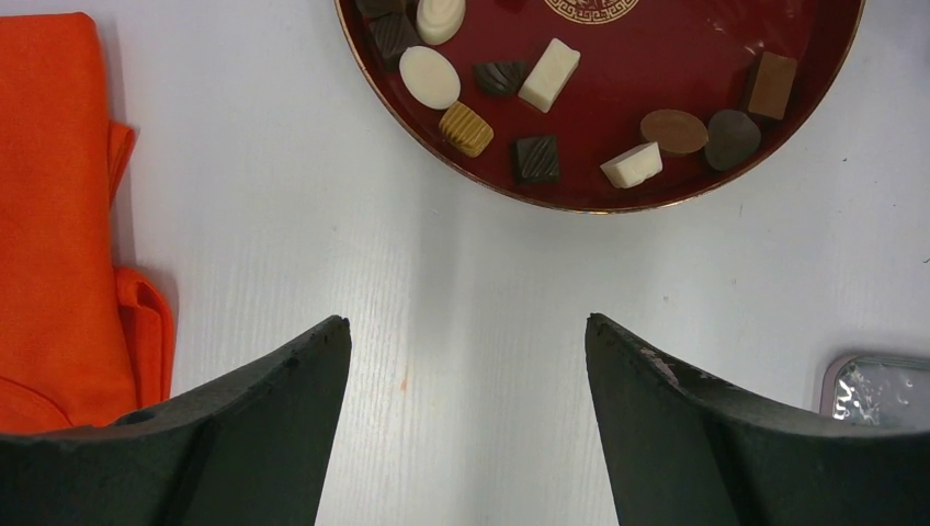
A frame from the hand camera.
Query: would 6.5 inches of forward travel leave the gripper short of the folded orange cloth at pixel (x=55, y=218)
(yes/no)
Result: No.
Query: With respect to the gripper, is the folded orange cloth at pixel (x=55, y=218) located on the left or on the right?
Result: Left.
